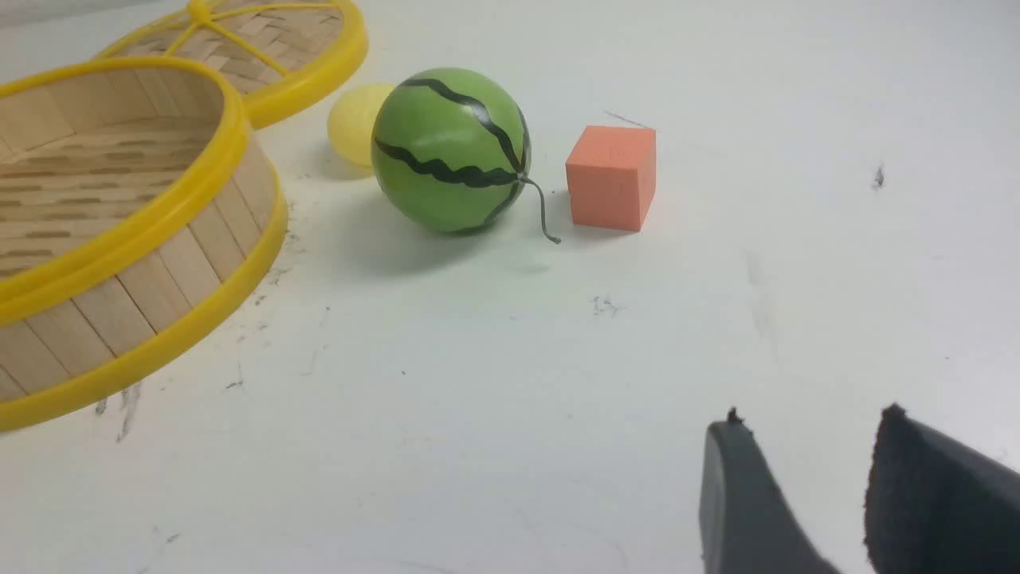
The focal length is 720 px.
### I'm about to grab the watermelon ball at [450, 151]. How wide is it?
7.4 cm

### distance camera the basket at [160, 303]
31.6 cm

